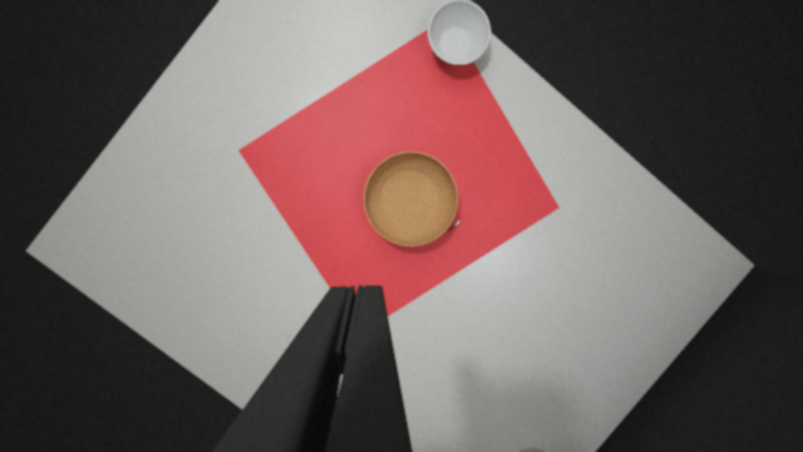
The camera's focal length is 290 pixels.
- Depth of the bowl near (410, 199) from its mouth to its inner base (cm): 3.3
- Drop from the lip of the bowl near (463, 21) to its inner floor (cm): 2.5
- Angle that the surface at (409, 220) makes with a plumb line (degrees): 90
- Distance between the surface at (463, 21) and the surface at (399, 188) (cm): 24.5
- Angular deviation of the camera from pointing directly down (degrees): 4
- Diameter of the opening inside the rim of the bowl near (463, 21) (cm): 7.8
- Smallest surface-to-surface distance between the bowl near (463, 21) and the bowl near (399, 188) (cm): 12.4
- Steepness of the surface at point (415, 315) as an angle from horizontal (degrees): 0
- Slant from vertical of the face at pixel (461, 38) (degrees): 89
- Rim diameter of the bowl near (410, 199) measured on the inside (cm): 12.3
